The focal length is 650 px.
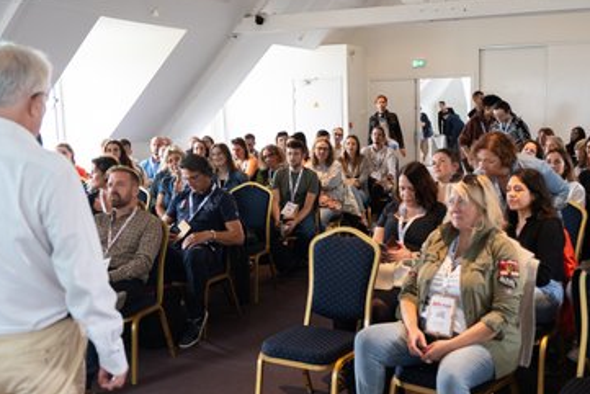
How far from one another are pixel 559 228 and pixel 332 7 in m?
9.40

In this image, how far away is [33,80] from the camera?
5.72 feet

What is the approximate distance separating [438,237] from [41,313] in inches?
65.2

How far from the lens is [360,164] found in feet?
23.5

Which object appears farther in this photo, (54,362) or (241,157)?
(241,157)

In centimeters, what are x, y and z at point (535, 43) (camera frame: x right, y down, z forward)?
(464, -297, 1218)

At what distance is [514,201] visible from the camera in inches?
129

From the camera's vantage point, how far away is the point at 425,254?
2.79m

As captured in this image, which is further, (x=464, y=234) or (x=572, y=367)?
(x=572, y=367)

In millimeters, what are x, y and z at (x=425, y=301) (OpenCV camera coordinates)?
(556, 444, 2698)

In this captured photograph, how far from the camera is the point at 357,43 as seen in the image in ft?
45.8

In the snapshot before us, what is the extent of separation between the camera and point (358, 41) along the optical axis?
13979 mm

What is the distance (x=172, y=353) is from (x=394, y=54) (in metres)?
10.7

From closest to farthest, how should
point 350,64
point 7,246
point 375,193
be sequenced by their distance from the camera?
1. point 7,246
2. point 375,193
3. point 350,64

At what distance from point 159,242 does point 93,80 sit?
6395 millimetres

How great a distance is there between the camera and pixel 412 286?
9.18ft

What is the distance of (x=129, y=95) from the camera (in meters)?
9.47

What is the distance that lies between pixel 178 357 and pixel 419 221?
1747mm

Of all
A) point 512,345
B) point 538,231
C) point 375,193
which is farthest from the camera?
point 375,193

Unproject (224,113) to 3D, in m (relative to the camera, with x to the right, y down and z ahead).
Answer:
(-1.49, -1.79, 14.19)

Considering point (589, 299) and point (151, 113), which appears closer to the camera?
point (589, 299)

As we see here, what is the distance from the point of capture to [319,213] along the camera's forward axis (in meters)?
5.94

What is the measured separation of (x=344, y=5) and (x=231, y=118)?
11.9ft
